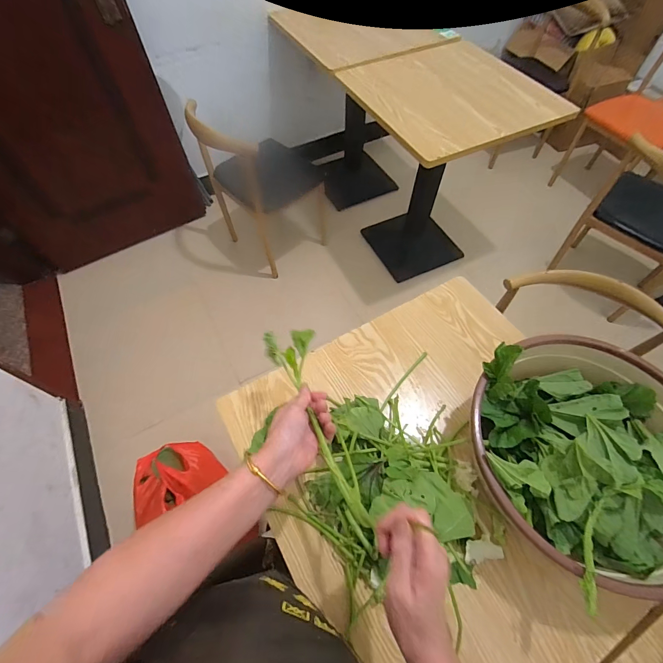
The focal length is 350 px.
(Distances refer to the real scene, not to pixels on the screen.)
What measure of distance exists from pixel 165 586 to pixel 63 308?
5.284ft

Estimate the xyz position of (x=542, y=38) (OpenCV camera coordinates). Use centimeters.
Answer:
(115.0, -159.3, 190.4)

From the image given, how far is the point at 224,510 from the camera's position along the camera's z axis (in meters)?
0.34

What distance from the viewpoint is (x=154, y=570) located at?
0.955 ft

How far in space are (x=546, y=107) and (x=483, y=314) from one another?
818mm

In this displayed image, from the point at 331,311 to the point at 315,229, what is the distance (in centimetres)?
40.8

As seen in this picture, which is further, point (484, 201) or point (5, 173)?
point (484, 201)

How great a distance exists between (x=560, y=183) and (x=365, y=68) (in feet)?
4.40

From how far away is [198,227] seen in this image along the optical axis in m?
1.80

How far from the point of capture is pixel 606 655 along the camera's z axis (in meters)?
0.45

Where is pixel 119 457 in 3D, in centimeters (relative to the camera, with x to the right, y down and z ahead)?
(-87.8, 52.1, 144.6)

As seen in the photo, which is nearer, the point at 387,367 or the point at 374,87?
the point at 387,367

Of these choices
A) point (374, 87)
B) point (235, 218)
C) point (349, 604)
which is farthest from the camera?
point (235, 218)

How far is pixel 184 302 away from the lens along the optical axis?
5.309ft

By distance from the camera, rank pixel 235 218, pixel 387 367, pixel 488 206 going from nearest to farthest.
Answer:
pixel 387 367 → pixel 235 218 → pixel 488 206

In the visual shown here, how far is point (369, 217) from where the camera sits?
180.1 centimetres

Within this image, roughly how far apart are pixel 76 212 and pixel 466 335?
1.67 meters

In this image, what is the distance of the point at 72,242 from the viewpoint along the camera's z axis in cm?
153.6

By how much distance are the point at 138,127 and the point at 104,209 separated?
0.39 meters

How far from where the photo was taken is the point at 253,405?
2.094ft

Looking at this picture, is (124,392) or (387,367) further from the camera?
(124,392)

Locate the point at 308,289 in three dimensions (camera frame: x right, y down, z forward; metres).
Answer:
(-0.112, -0.204, 1.688)

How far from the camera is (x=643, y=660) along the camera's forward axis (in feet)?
1.45
